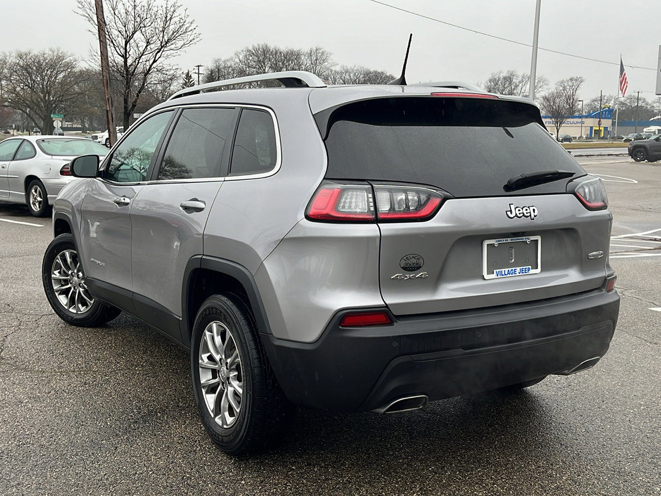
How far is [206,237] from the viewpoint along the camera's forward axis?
336 centimetres

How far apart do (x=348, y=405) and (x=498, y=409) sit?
1412 mm

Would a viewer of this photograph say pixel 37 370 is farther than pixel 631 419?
Yes

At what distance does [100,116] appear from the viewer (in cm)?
7271

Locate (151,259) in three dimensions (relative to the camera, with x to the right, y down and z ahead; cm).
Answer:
(-103, 7, 399)

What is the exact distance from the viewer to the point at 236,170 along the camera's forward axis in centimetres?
339

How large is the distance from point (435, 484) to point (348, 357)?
792 mm

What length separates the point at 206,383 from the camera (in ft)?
11.4

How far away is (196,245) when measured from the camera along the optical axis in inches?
136

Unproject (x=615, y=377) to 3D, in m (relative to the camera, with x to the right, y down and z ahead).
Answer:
(1.84, 0.83, 4.43)

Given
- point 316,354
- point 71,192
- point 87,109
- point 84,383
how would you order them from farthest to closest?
point 87,109
point 71,192
point 84,383
point 316,354

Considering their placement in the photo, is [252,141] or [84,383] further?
[84,383]

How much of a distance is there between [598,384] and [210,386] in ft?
7.98

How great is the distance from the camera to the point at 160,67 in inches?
955

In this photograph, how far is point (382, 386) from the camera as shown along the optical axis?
2.75 m

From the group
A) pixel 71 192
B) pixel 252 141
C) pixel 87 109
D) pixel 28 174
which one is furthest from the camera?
pixel 87 109

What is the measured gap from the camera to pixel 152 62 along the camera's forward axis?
21875mm

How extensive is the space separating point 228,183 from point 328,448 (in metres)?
1.38

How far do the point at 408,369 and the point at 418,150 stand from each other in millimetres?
923

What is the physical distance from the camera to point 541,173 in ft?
10.4

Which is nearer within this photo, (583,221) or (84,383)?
(583,221)

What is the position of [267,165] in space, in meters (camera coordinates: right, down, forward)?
(-0.29, -0.38, 3.17)

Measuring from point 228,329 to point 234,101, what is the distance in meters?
1.23
